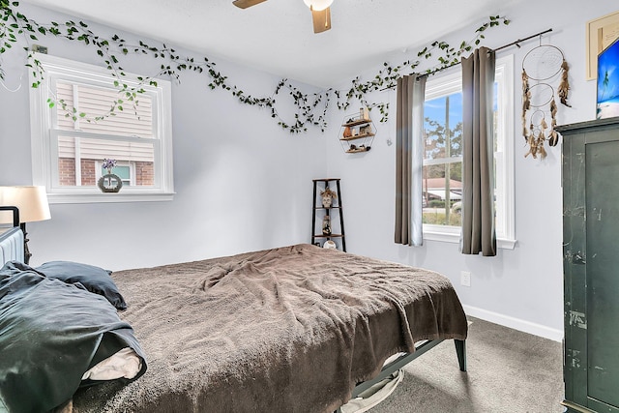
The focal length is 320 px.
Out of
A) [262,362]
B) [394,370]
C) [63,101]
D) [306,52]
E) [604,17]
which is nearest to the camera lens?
[262,362]

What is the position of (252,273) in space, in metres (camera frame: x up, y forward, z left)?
(-0.45, 2.14, 0.38)

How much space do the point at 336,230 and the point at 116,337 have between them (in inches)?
138

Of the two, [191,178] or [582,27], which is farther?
[191,178]

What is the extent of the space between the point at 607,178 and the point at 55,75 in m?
3.52

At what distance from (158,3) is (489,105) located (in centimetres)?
269

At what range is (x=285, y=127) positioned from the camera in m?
3.92

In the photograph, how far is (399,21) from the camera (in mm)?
2682

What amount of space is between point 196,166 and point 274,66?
1431 millimetres

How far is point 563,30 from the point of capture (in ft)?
7.43

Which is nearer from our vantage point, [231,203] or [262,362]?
[262,362]

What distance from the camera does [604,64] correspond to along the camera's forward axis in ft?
4.26

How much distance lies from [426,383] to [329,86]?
3.56 metres

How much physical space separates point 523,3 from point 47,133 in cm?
385

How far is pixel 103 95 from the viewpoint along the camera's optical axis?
9.16 feet

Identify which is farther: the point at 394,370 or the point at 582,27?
the point at 582,27

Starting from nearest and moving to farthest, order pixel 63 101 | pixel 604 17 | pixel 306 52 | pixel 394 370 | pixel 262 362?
pixel 262 362, pixel 394 370, pixel 604 17, pixel 63 101, pixel 306 52

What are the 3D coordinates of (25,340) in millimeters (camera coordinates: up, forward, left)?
(-333, 783, 702)

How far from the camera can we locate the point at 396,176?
3.28m

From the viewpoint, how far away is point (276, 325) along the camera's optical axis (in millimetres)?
1273

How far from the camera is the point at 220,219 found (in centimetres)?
340

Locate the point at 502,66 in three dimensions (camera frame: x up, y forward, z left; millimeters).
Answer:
(1149, 2592, -1581)

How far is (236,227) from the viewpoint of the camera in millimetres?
3523
